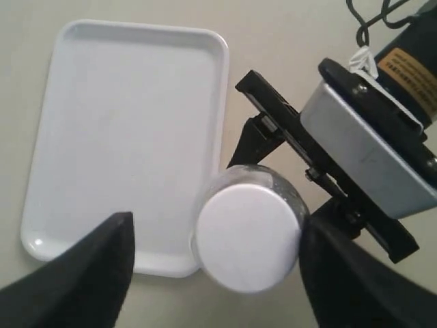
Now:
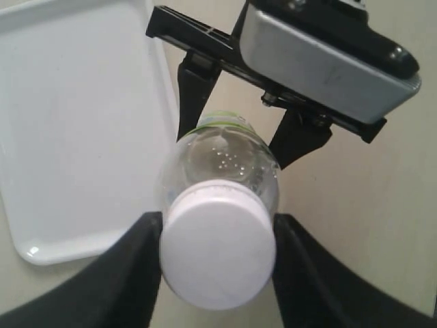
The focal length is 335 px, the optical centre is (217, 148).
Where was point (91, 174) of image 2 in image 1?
[118, 187]
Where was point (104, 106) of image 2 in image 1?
[153, 130]
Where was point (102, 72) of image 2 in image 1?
[163, 100]
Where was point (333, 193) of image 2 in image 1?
hidden
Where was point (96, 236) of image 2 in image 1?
hidden
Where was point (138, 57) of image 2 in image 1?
[199, 98]
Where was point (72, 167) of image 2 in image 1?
[104, 175]
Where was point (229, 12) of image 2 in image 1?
[292, 87]
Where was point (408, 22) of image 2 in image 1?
out of view
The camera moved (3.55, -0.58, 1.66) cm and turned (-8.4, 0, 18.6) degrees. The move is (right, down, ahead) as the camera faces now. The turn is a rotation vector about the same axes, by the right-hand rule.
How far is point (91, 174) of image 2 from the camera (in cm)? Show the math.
Same point in image 1: (118, 187)
Lens distortion: small
Corrected for the turn = (118, 187) rotated by (8.4, 0, -18.6) degrees = (129, 168)
Shift in x = 129 - 91 = 38 px
Pixels from centre = 129 - 217 = -88 px
Depth = (focal length * move right - pixels from centre * move ahead) / shift = (335 * 3.55 - (-88) * 1.66) / 38 = (1189.25 - (-146.08)) / 38 = 1335.33 / 38 = 35.1 cm
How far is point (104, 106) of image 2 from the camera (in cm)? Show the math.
Same point in image 1: (153, 130)
Lens distortion: small
Corrected for the turn = (153, 130) rotated by (8.4, 0, -18.6) degrees = (142, 103)
Shift in x = 142 - 104 = 38 px
Pixels from centre = 142 - 217 = -75 px
Depth = (focal length * move right - pixels from centre * move ahead) / shift = (335 * 3.55 - (-75) * 1.66) / 38 = (1189.25 - (-124.5)) / 38 = 1313.75 / 38 = 34.6 cm
